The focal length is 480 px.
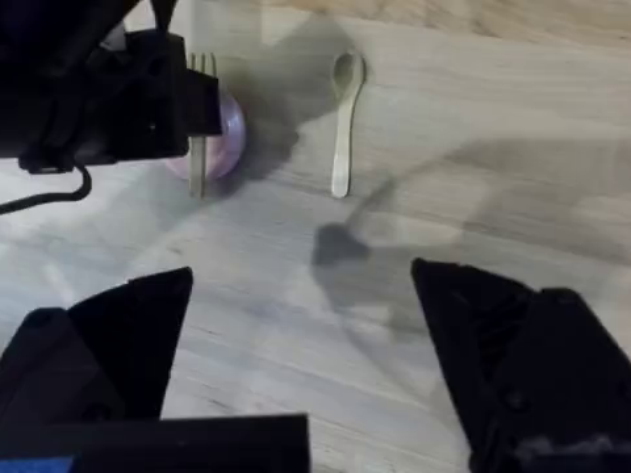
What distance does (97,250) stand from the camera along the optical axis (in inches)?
17.06

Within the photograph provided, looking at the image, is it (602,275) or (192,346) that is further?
(192,346)

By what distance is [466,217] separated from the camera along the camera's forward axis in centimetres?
36.0

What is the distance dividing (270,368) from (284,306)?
0.185 feet

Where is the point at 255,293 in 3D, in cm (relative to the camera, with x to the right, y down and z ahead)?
(-5.1, 4.8, 40.5)

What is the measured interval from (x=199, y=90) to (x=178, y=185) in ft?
0.46

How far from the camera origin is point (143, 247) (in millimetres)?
422

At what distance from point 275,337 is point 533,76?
0.912ft

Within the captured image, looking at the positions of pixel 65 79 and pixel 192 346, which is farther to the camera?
pixel 192 346

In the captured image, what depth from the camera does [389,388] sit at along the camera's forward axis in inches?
15.33

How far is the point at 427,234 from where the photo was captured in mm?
368

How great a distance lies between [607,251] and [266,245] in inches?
9.86

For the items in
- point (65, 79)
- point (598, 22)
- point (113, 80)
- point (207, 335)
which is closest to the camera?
point (65, 79)

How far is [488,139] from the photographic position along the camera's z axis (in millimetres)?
350

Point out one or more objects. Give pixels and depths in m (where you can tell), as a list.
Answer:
- spoon (347, 116): 0.365 m
- fork (197, 160)

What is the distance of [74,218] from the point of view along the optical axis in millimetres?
434

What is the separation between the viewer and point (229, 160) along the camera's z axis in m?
0.38

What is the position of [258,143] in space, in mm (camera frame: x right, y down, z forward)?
(-47, -75, 387)
